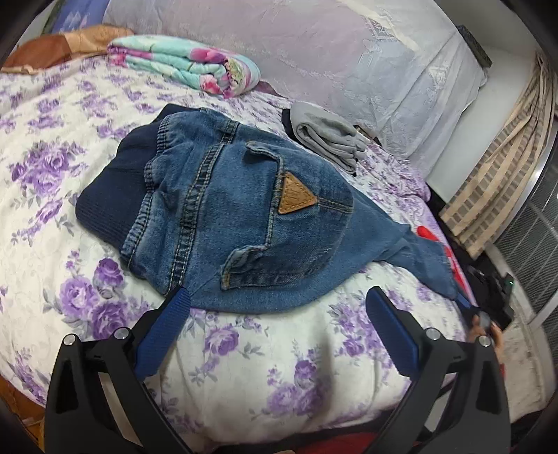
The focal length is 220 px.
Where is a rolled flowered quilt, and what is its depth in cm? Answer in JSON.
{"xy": [188, 63], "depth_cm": 38.3}
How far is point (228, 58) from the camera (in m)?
0.395
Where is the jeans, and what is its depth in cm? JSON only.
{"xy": [223, 210], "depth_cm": 11.0}
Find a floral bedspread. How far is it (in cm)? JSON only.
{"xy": [244, 349], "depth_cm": 11.4}
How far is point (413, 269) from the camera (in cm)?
31.0
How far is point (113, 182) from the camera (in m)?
0.103
